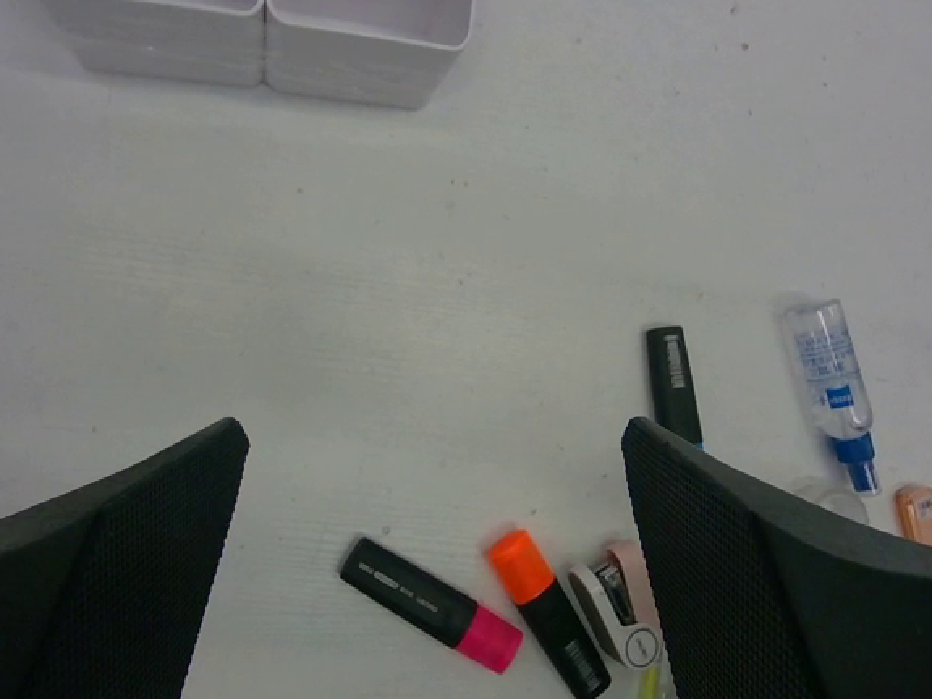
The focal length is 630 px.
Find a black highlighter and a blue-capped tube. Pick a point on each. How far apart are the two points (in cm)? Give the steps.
Black highlighter: pixel (673, 384), depth ≈ 38.2 cm
Blue-capped tube: pixel (830, 384), depth ≈ 40.3 cm
Gap across the image ≈ 10.9 cm
Depth gap = 40.3 - 38.2 = 2.1 cm
Straight-line distance = sqrt(gap across the image^2 + depth gap^2) = sqrt(10.9^2 + 2.1^2) = 11.1 cm
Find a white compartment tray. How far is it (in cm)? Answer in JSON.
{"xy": [275, 26], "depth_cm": 27.7}
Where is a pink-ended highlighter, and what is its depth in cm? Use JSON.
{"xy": [431, 605], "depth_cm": 32.9}
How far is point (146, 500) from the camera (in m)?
0.104
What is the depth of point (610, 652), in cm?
35.6
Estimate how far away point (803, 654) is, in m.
0.077
